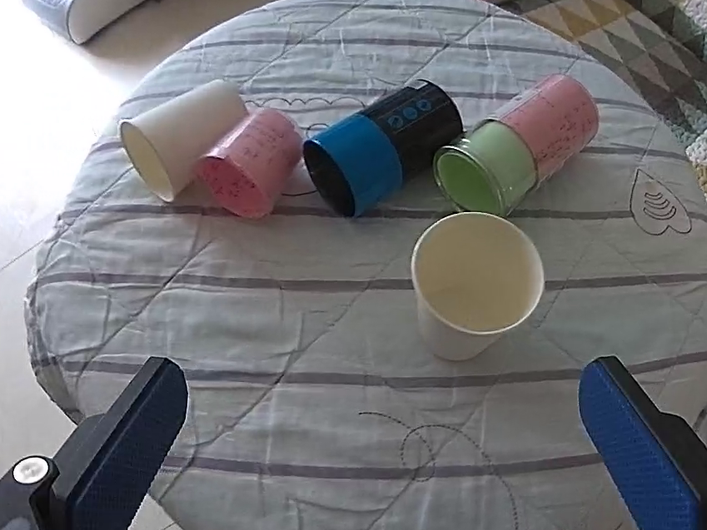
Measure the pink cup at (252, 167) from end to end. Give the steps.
Physical size: about 7.9 cm
Opposite edges: (218, 202), (294, 126)
Size in pixels = sqrt((294 - 218)^2 + (202 - 126)^2) = 107 px
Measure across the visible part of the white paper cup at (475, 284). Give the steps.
Physical size: about 7.4 cm
Opposite edges: (415, 293), (544, 274)
Size in pixels = sqrt((544 - 415)^2 + (293 - 274)^2) = 130 px
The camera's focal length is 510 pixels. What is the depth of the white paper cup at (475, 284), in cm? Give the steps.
Distance = focal length * physical size / size in pixels = 510 * 7.4 / 130 = 29.0 cm
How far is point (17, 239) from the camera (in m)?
1.155
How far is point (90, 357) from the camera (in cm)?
32.1
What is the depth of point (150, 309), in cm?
34.2
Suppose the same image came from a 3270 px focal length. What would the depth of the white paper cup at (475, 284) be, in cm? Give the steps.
Distance = focal length * physical size / size in pixels = 3270 * 7.4 / 130 = 186.1 cm
